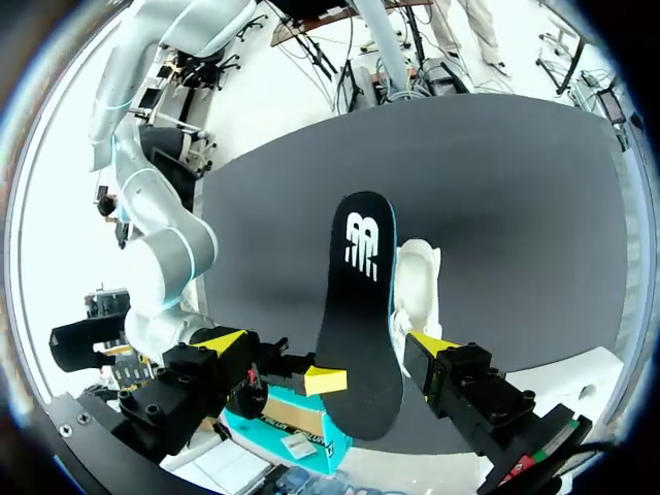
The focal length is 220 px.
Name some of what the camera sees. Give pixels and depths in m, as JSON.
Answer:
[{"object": "white shoe", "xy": [419, 286], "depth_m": 0.374}, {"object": "dark insole", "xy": [355, 320], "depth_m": 0.184}, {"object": "teal box", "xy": [289, 426], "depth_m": 0.582}]

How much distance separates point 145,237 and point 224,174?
581 millimetres

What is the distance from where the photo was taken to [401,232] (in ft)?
1.447

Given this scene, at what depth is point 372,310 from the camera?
17.9cm

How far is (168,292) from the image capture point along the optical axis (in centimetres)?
23.8

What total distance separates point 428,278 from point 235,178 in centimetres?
66.7

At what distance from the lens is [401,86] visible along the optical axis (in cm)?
76.4

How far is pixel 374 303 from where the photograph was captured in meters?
0.178

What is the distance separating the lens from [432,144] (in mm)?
400

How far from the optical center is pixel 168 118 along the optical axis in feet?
6.286

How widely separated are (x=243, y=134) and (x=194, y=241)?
6.504 feet

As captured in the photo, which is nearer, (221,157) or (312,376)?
(312,376)

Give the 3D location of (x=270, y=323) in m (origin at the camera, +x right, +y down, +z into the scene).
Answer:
(-0.170, 0.208, 0.607)

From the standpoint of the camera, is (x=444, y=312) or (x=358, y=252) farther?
(x=444, y=312)

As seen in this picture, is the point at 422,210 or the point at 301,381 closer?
the point at 301,381

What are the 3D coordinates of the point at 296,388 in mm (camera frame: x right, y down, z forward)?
(-30, 129, 177)

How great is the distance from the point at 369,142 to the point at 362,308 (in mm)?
427

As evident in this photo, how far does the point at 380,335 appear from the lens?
6.91 inches
